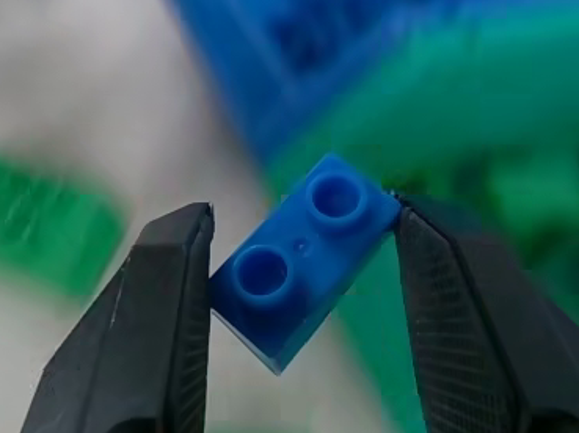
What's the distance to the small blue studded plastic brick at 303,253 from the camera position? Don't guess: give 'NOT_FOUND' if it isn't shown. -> 95 mm or so.
